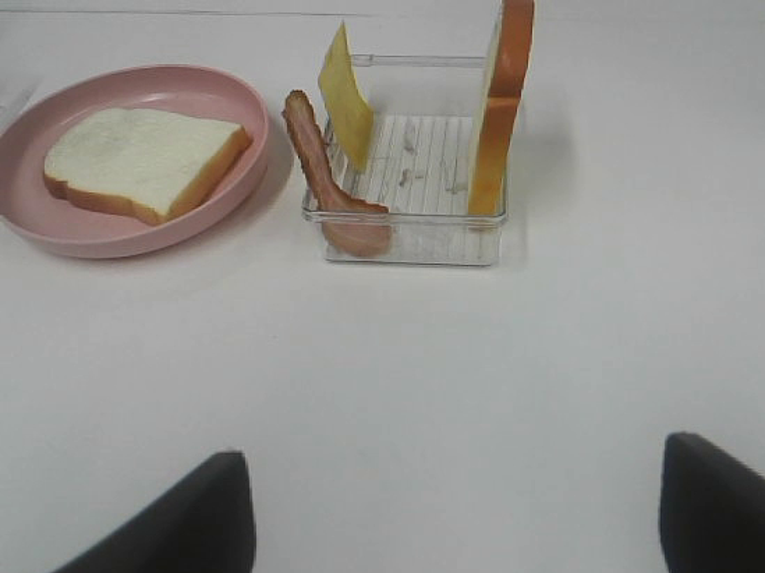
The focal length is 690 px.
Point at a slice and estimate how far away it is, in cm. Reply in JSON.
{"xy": [144, 163], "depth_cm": 51.0}
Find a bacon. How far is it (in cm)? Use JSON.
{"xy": [364, 240], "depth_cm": 46.5}
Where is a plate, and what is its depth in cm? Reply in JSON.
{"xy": [63, 229], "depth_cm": 49.9}
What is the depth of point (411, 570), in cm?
34.6
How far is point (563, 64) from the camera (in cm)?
63.2
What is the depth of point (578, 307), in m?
0.451
